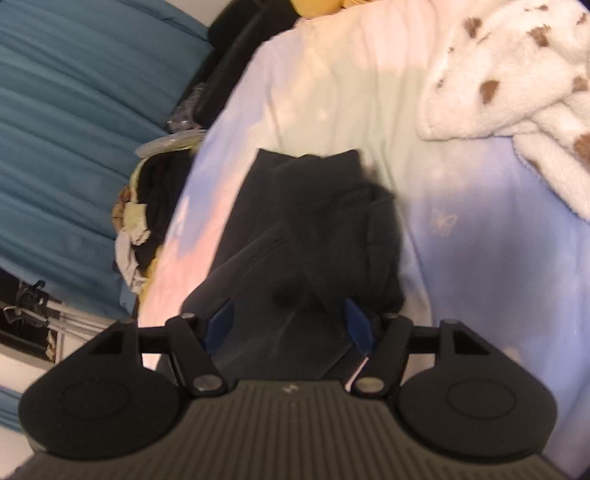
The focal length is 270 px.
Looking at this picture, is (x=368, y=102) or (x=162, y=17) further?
(x=162, y=17)

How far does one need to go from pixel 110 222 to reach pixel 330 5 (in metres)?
1.394

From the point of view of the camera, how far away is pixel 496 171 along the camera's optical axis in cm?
13.6

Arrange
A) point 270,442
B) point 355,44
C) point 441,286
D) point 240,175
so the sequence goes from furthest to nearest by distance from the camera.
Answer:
point 240,175 → point 355,44 → point 441,286 → point 270,442

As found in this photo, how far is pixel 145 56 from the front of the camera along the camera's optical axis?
3.638ft

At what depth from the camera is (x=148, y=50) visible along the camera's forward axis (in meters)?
1.109

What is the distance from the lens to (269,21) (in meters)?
0.762

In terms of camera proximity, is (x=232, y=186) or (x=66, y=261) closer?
(x=232, y=186)

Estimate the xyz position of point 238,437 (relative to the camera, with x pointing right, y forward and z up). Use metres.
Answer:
(-0.010, 0.042, -0.038)

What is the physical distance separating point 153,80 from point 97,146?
46.7 centimetres

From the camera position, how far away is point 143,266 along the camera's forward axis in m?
1.018

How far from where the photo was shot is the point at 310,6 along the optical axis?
0.441 m

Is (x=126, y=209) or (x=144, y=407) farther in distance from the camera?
(x=126, y=209)

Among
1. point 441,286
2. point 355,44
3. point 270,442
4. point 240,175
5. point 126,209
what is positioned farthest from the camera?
point 126,209

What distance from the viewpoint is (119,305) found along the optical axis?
1267mm

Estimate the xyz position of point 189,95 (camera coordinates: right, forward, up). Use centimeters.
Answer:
(-51.2, 121.1, 73.7)

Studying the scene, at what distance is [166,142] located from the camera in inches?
39.10

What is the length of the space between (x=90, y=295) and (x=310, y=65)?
1.507 meters

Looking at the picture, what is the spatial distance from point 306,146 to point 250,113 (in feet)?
0.569

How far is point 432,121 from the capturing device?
0.577 feet

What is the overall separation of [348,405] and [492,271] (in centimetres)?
12.9

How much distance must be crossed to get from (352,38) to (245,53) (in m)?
0.626

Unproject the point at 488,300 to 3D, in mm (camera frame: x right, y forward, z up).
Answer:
(112, 122, -35)
